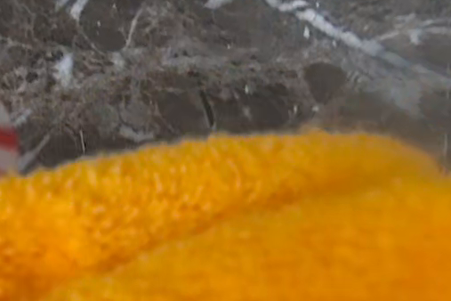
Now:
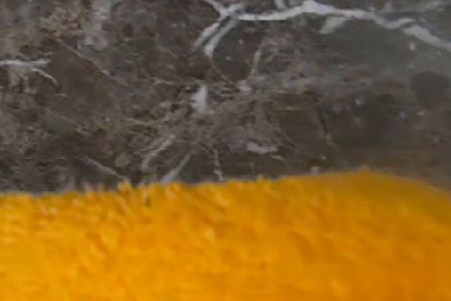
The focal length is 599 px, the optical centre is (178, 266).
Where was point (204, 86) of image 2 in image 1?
[68, 55]
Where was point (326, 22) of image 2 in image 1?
out of view
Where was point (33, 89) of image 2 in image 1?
out of view
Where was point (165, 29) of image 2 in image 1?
out of view
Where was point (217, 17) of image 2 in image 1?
out of view
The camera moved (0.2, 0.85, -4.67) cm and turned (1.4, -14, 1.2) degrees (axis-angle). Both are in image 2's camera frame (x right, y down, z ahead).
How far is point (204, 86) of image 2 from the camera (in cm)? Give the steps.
Same point in image 1: (68, 55)
Lens distortion: small, but non-square pixels can throw off triangulation
Estimated depth ~ 32.2 cm
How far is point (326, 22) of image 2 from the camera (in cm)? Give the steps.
Same point in image 1: out of view, so can't triangulate
Estimated depth ~ 30.1 cm
